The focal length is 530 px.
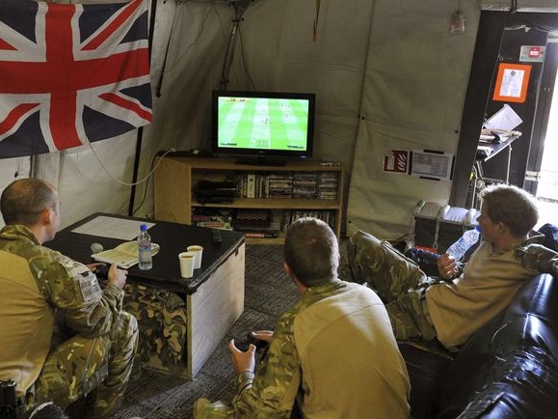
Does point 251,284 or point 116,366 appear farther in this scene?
point 251,284

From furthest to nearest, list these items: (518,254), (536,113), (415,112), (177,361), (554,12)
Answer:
(536,113) → (415,112) → (554,12) → (177,361) → (518,254)

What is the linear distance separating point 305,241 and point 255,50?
10.7 feet

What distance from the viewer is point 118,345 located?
2.14 meters

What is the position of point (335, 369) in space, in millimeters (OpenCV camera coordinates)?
(158, 444, 1474)

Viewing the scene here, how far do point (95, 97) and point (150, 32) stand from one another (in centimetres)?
75

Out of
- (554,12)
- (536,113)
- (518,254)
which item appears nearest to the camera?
(518,254)

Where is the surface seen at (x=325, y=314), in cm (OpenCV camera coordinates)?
(13, 30, 153)

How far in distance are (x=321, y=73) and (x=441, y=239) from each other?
167cm

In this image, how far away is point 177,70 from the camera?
4.21 meters

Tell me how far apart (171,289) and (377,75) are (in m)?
2.58

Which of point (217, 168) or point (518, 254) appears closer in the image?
point (518, 254)

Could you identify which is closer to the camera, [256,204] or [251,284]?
[251,284]

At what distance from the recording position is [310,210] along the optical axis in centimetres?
443

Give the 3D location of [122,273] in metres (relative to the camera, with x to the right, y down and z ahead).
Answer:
(-0.67, 0.28, 2.28)

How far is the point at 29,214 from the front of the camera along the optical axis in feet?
6.15

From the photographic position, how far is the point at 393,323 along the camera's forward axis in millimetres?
2311

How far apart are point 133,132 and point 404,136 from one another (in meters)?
2.09

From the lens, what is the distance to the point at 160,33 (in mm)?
3829

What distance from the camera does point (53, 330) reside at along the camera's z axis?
2.08 meters

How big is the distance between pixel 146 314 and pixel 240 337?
0.62 m

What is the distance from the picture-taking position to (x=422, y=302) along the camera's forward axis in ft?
7.65

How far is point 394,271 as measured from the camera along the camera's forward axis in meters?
2.59
